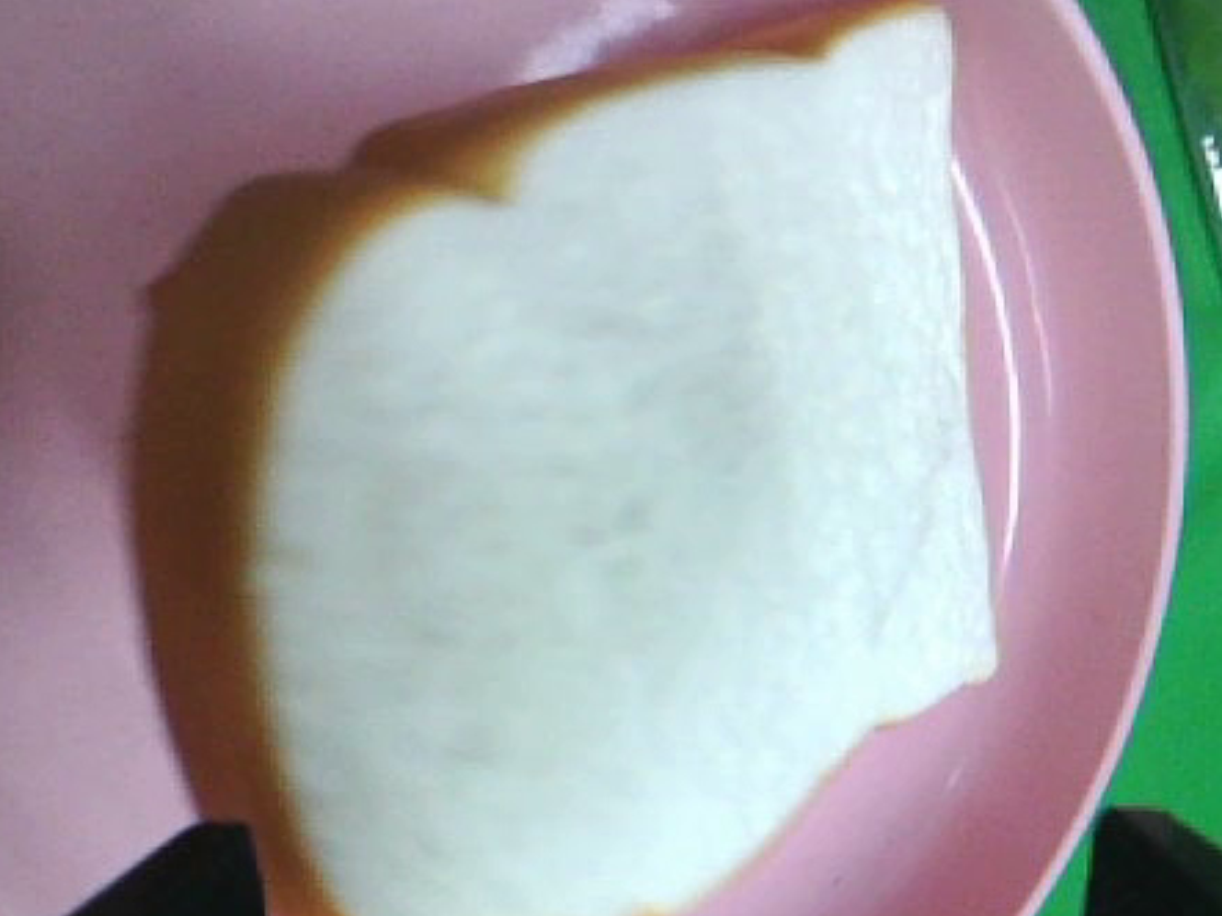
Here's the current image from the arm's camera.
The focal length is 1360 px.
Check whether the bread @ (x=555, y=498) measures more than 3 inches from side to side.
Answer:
Yes.
